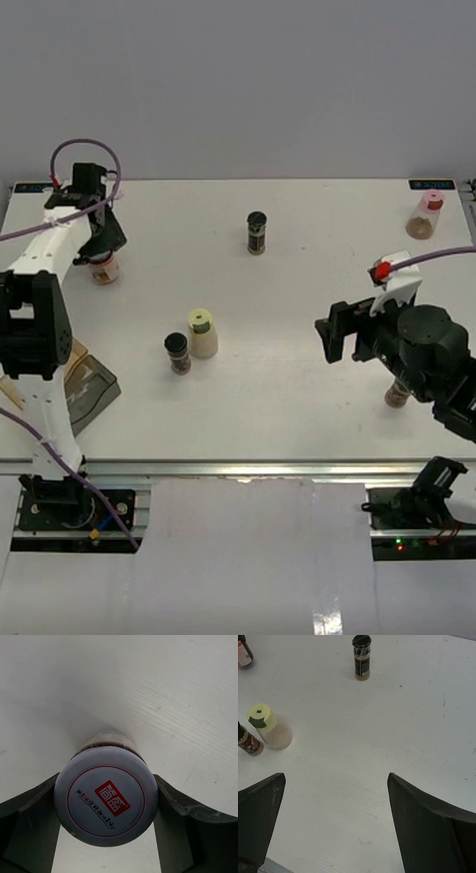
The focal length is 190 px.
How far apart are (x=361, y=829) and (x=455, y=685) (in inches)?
16.25

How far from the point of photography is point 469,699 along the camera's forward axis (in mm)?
484

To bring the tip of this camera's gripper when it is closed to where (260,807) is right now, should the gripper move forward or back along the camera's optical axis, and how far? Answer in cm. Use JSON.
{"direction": "back", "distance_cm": 4.4}

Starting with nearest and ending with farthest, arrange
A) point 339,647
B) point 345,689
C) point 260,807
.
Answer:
point 260,807
point 345,689
point 339,647

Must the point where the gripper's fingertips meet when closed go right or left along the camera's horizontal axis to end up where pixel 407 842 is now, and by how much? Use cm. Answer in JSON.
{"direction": "right", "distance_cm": 4.4}

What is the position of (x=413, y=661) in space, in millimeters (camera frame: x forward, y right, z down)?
(534, 152, -250)

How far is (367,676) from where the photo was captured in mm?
509

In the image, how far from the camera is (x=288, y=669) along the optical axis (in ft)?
1.76

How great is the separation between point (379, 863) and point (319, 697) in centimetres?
40.0

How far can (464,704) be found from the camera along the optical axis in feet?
1.57

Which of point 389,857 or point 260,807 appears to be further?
point 389,857

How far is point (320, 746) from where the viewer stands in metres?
0.45

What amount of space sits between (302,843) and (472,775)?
0.37m

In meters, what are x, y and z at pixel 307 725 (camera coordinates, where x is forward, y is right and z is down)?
(0.466, -0.121, -0.068)

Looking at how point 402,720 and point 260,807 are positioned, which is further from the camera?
point 402,720

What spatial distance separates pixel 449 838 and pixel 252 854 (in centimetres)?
9.3

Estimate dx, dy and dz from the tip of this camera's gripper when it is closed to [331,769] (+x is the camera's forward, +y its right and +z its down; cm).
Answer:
(27.5, -4.0, 1.4)

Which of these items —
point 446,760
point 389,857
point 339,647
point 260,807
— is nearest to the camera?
point 260,807

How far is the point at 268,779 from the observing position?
123 millimetres

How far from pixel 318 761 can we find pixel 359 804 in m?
0.13

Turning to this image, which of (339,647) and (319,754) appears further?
(339,647)

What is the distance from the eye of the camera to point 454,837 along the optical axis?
0.209ft

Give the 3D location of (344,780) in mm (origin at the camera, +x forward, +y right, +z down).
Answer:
(414, -29, 56)

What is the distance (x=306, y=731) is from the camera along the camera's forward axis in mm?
460

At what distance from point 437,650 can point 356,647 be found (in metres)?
0.26

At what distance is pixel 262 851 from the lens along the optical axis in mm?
107

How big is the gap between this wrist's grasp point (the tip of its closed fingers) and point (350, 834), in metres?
0.26
